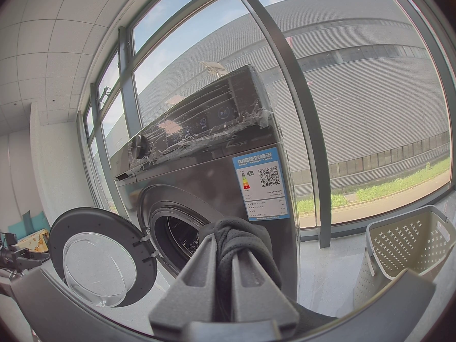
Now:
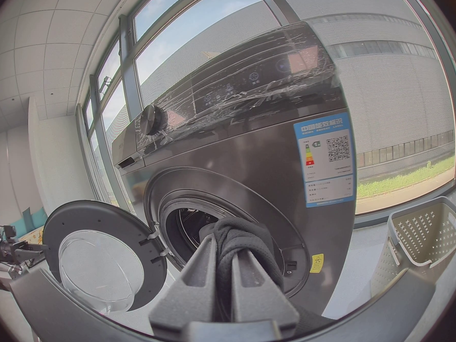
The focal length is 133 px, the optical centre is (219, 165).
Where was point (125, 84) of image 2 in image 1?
[123, 95]
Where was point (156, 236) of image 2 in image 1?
[148, 239]
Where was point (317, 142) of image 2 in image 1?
[251, 172]
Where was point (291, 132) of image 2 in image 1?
[231, 164]
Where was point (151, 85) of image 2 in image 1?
[149, 94]
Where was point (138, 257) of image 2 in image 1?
[132, 257]
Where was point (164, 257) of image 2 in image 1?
[154, 258]
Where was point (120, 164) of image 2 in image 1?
[117, 177]
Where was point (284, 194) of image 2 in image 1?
[231, 209]
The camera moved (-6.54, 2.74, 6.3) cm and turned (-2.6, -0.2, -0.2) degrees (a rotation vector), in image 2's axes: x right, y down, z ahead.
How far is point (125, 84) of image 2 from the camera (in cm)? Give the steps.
Match in image 1: (123, 95)
Lens distortion: too large to triangulate
Depth: about 109.2 cm
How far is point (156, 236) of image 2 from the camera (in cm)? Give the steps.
Match in image 1: (148, 239)
Lens distortion: too large to triangulate
Depth: about 38.5 cm
